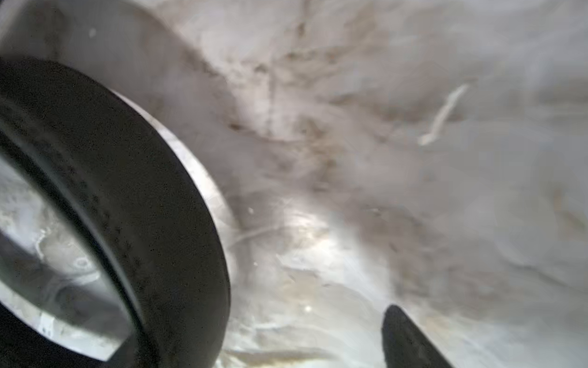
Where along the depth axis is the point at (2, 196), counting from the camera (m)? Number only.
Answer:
0.131
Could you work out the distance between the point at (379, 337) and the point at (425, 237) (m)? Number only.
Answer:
0.041
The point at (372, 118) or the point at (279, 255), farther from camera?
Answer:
point at (279, 255)
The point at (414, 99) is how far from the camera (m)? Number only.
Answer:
0.087
